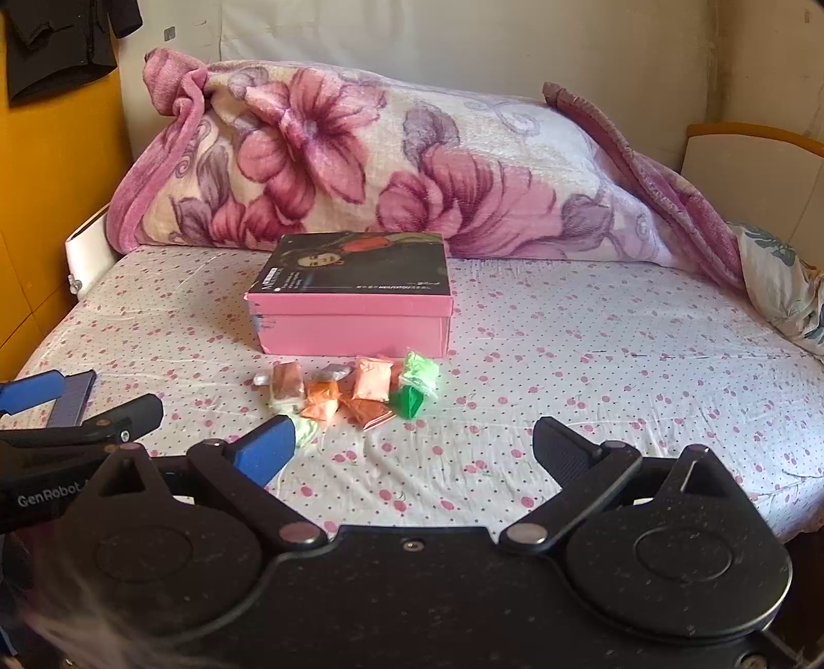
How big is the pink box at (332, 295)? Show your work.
Real span ≈ 27.4 cm
Opposite edges: (245, 295), (451, 295)
Apparent span = 451 - 245 = 206 px
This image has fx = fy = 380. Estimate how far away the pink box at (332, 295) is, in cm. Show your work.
Distance from the camera = focal length × real span / apparent span = 380 × 27.4 / 206 = 50.5 cm
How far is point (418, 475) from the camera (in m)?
0.384
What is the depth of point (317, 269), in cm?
53.6
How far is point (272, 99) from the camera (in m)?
0.693
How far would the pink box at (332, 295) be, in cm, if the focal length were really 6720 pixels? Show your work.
Distance from the camera = focal length × real span / apparent span = 6720 × 27.4 / 206 = 893.8 cm
